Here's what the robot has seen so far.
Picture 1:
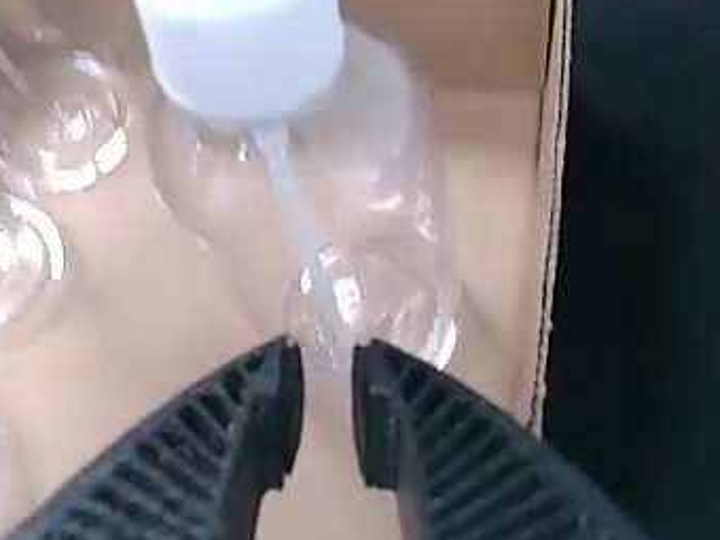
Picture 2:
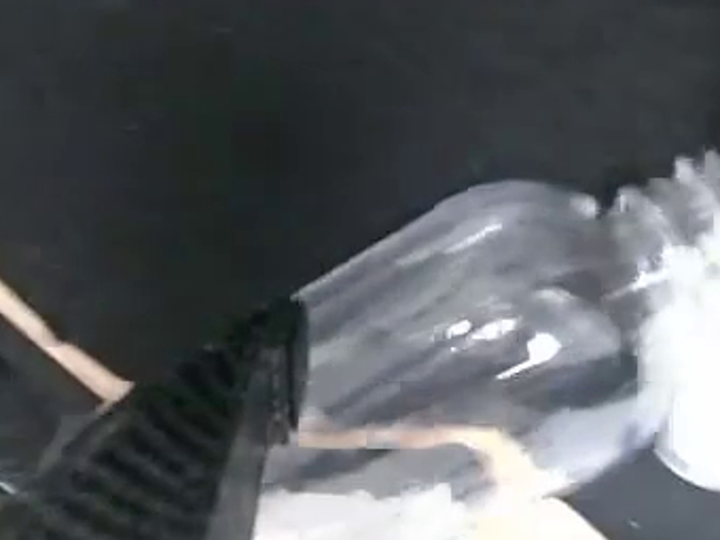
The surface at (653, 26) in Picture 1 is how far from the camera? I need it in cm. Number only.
22.0
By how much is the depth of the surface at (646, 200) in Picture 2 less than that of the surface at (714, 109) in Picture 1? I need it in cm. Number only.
7.1
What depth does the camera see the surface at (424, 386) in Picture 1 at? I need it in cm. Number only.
12.1
